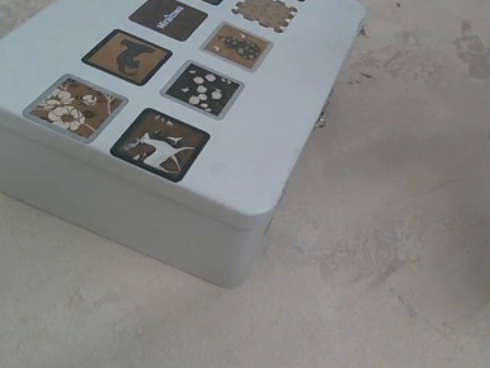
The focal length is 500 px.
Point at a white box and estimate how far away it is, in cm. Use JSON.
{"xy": [84, 136], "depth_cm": 24.7}
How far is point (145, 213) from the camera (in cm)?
27.5
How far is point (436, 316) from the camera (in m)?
0.339
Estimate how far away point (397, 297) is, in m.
0.340
